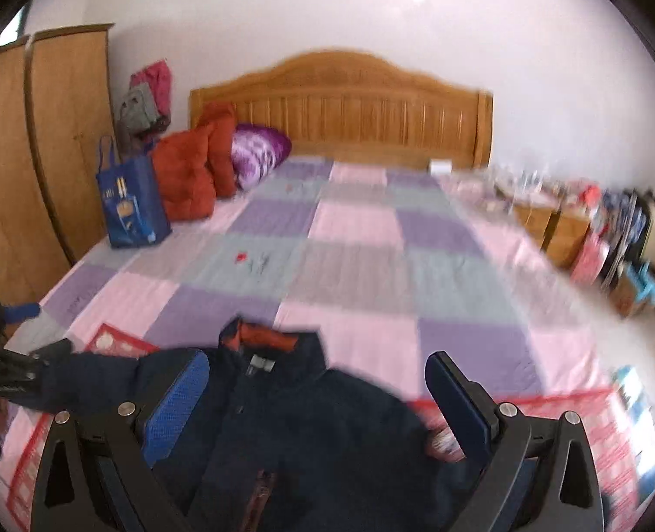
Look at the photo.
(1) Hey, which is nearer the camera, the spot at (x=265, y=442) or the collar? Use a full sentence.
Solution: Of the two, the spot at (x=265, y=442) and the collar, the one nearest the camera is the spot at (x=265, y=442).
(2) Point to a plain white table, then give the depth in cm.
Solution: I'd need a view that shows the plain white table, and this one doesn't.
